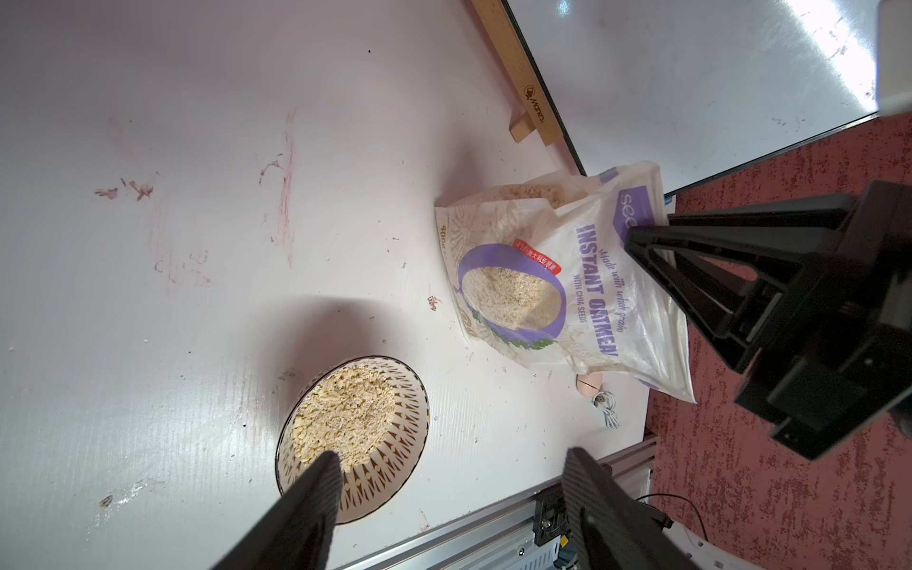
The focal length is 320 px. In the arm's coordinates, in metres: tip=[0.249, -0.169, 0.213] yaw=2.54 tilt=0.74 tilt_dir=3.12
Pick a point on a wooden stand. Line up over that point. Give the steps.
Wooden stand: at (518, 64)
Spot straight below the gripper: (299, 331)
Offset right in the image: about 0.189 m
Offset up in the image: about 0.226 m
Image right, in the arm's axes = (cos(yaw), sin(yaw)) = (cos(2.54), sin(2.54)) = (-0.824, 0.566)
Image up, in the arm's axes = (-sin(yaw), cos(yaw)) = (-0.566, -0.824)
Move = offset right * image right + offset up * image up = 0.189 * (-0.824, 0.566) + 0.226 * (-0.566, -0.824) = (-0.284, -0.079) m
Target = tip + move = (0.249, -0.169) + (-0.284, -0.079) = (-0.035, -0.248) m
Length of the move = sqrt((-0.284)^2 + (-0.079)^2) = 0.295 m
Already lined up (within 0.02 m)? 0.295 >= 0.02, so no
